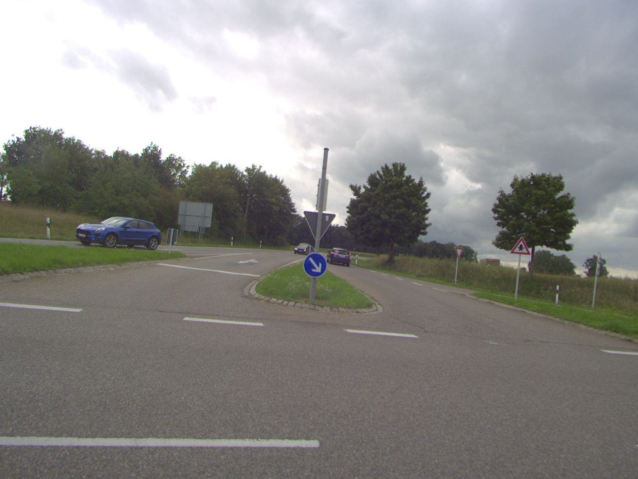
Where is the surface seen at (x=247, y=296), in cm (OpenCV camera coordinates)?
(-182, 139, 997)

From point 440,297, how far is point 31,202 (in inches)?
1509

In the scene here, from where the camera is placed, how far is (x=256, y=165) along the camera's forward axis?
6059 centimetres

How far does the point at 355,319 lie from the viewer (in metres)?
8.35

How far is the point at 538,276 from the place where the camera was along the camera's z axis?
2991cm

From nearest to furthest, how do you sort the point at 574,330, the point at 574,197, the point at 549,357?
the point at 549,357 → the point at 574,330 → the point at 574,197

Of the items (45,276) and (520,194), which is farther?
(520,194)

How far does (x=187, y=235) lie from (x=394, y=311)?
36.9m

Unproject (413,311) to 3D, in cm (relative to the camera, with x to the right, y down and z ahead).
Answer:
(258, 191, 1072)

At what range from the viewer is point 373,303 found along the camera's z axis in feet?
33.8

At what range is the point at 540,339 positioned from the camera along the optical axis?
8.84m

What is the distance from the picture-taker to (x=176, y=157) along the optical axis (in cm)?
6033

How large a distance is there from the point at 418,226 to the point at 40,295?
3663 cm

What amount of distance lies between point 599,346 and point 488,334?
2765 mm

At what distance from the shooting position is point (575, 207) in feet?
93.8

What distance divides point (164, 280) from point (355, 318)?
5852mm

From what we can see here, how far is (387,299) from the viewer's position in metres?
12.7

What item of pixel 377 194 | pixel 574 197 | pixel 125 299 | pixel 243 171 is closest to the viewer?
pixel 125 299

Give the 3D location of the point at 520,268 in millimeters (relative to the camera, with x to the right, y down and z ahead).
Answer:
(16036, 2198, 31138)

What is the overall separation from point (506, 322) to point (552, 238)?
19678 millimetres

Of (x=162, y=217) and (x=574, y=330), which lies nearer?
(x=574, y=330)

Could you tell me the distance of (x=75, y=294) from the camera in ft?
25.0
